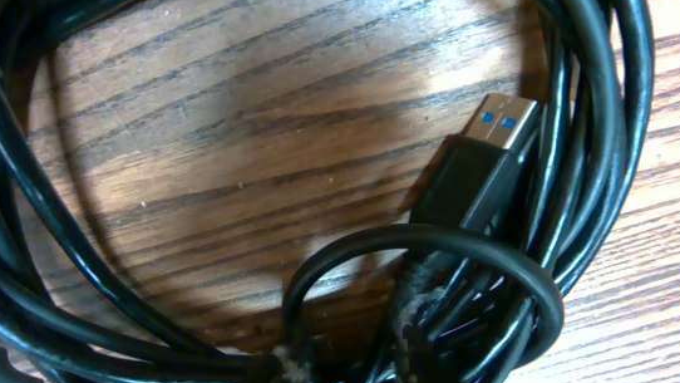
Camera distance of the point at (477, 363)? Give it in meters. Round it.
~0.09 m.
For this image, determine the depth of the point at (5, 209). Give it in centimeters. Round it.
~9 cm.
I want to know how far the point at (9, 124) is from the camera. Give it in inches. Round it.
~3 in.
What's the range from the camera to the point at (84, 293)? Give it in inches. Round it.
~4 in.
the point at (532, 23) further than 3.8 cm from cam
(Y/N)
Y.
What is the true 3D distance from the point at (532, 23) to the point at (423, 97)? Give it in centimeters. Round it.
~3 cm.
